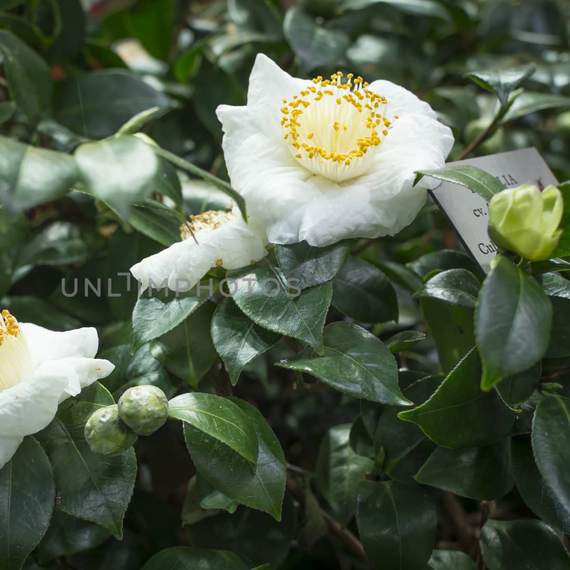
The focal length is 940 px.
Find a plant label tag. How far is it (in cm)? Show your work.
Pixel: (476, 205)
Edge pixels: (456, 234), (532, 147)
Apparent span = √((532 − 456)² + (234 − 147)²) = 116 px
Real span ≈ 4.1 cm
Depth = focal length × real span ÷ apparent span = 940 × 4.1 ÷ 116 = 33.2 cm
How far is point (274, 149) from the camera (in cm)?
33.0
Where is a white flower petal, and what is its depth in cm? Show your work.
Pixel: (202, 255)
Edge pixels: (137, 278), (262, 237)
Apparent span = √((262 − 137)² + (278 − 237)²) = 132 px
Real span ≈ 4.5 cm
Depth = focal length × real span ÷ apparent span = 940 × 4.5 ÷ 132 = 32.0 cm
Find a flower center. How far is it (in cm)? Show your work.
Pixel: (335, 126)
Edge pixels: (295, 157), (377, 94)
Apparent span = √((377 − 295)² + (157 − 94)²) = 103 px
Real span ≈ 3.7 cm
Depth = focal length × real span ÷ apparent span = 940 × 3.7 ÷ 103 = 33.8 cm
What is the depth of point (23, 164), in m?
0.265
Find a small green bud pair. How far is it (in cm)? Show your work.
Pixel: (126, 420)
Edge pixels: (89, 443), (164, 395)
Apparent span = √((164 − 89)² + (443 − 395)²) = 89 px
Real span ≈ 2.8 cm
Depth = focal length × real span ÷ apparent span = 940 × 2.8 ÷ 89 = 29.6 cm
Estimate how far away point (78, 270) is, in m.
0.437
